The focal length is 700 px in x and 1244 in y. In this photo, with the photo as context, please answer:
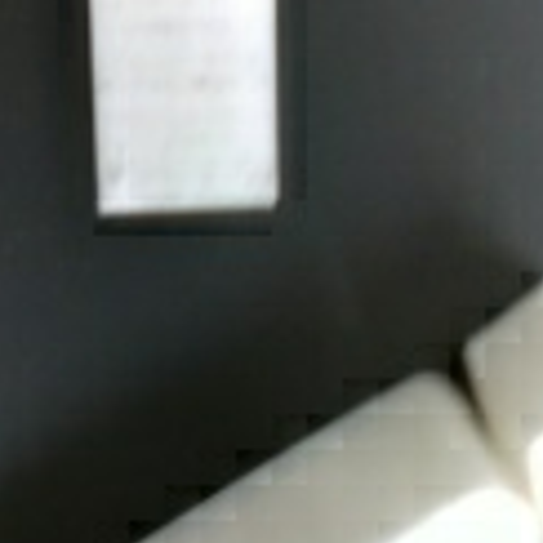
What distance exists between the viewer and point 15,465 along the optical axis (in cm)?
15.5

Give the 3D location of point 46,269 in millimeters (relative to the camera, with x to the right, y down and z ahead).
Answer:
(-49, 0, 149)

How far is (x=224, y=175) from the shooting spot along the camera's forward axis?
119mm

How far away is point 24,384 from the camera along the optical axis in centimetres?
15.2

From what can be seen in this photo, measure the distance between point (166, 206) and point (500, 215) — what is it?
79 mm

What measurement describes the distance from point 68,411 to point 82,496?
0.47 inches

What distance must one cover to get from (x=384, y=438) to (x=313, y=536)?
2.2 centimetres

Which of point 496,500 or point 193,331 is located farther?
point 193,331

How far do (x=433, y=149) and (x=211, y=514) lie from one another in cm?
6.7

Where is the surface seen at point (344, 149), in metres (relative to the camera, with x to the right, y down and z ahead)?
(0.016, -0.015, 0.152)

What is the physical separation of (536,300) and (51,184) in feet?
0.349

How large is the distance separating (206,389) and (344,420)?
0.032 meters

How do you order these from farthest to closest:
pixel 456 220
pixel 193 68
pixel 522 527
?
pixel 456 220 → pixel 522 527 → pixel 193 68

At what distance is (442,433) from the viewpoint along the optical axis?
0.148m

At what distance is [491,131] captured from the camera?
0.156 meters

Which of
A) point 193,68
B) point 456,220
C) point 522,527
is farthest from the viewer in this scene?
point 456,220

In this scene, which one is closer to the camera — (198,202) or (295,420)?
(198,202)

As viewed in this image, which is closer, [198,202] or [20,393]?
[198,202]

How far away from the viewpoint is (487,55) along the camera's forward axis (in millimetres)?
153

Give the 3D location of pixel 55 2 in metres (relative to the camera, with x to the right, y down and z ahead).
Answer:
(-0.044, -0.031, 0.139)

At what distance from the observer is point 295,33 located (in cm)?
14.7

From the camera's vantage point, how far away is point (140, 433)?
6.21 inches

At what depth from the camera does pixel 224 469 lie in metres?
0.162
